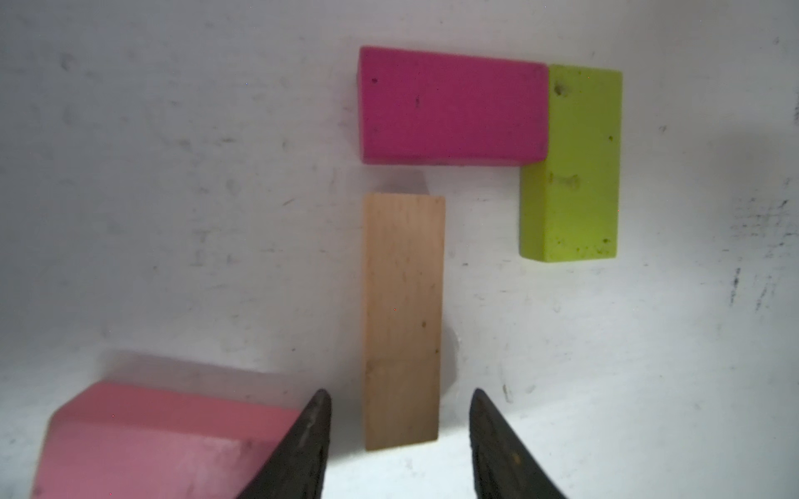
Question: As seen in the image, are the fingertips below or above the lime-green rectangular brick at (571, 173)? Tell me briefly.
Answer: The fingertips appear below the lime-green rectangular brick at (571, 173) in the image.

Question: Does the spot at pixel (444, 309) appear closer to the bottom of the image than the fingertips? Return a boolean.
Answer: False.

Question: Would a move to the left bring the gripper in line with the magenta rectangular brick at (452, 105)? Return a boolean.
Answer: False

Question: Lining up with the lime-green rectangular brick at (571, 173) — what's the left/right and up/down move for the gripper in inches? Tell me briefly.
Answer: Just 2.3 in right and 2.6 in up.

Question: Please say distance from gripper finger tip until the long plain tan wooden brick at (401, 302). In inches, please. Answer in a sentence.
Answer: It measures 1.4 in.

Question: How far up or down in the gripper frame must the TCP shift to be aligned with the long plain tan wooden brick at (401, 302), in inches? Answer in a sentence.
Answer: Move the gripper 1.4 in up.

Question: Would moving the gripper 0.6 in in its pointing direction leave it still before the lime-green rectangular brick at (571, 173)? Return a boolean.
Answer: True

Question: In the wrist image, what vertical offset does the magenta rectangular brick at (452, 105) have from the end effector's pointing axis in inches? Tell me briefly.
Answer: Looks like 3.3 in up.

